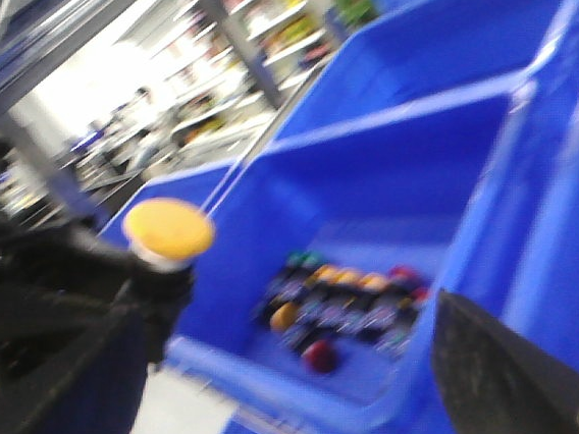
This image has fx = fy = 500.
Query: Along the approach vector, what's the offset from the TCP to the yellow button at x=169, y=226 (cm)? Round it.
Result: 10 centimetres
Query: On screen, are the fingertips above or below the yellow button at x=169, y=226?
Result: below
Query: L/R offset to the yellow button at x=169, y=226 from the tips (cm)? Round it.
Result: 5 centimetres left
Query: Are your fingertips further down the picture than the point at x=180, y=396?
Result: no
